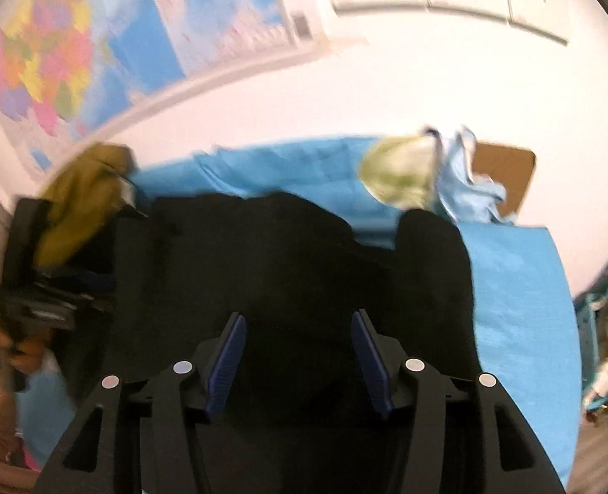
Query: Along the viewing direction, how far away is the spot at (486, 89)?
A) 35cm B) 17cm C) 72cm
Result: B)
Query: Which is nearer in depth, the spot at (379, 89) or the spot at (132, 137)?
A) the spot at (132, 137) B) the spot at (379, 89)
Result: B)
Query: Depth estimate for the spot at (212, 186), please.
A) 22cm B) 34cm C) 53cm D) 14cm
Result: B)
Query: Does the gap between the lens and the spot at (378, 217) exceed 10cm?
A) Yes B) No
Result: A)
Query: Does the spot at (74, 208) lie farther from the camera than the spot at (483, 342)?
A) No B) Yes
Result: B)
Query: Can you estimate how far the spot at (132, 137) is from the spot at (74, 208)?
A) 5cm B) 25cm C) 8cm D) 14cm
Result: D)
